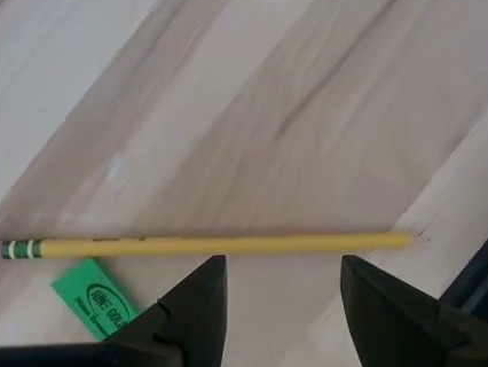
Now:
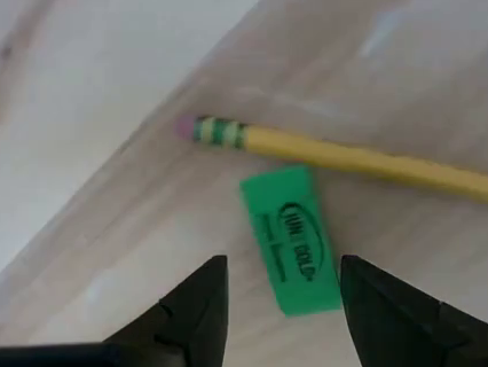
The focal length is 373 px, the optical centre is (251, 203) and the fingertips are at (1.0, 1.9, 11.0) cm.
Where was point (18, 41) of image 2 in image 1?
out of view
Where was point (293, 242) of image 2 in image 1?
[104, 310]
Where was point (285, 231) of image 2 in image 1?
[96, 304]
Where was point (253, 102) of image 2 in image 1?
[42, 223]
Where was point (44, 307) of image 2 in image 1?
out of view
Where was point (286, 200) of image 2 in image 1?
[88, 283]
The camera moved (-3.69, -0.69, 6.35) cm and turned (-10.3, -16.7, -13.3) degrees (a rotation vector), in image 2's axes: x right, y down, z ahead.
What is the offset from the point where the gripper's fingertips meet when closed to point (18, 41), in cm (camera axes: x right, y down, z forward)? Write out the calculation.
In image 1: out of view, so can't triangulate
Estimated depth ≈ 11.6 cm
Right of the camera ≈ -7.4 cm
Down from the camera ≈ -5.1 cm
From the fingertips = (right, down, depth) - fingertips = (-7.4, -5.1, 11.6) - (1.0, 1.9, 11.0) = (-8.4, -7.0, 0.6) cm
Would closing now pinch that exact spot? no
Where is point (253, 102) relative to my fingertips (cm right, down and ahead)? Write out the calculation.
In image 1: (42, 223)
Lens distortion: small
With the camera's turn undone = (42, 223) rotated by (10.3, 16.7, 13.3) degrees = (173, 125)
Parallax in x = 173 - 253 = -80 px
Pixels from centre = 173 - 251 = -78 px
Depth = (focal length · move right - pixels from centre · move ahead) / parallax = (373 · (-3.69) - (-78) · 6.35) / (-80) = (-1376.37 - (-495.3)) / (-80) = -881.07 / (-80) = 11.0 cm
Right of the camera = (x - centre x) · depth / focal length = (253 - 251) · 11.0 / 373 = 0.1 cm
Down from the camera = (y - centre y) · depth / focal length = (102 - 203) · 11.0 / 373 = -3.0 cm
From the fingertips = (right, down, depth) - fingertips = (0.1, -3.0, 11.0) - (1.0, 1.9, 11.0) = (-0.9, -4.9, 0.0) cm
Would closing now pinch that exact spot? no
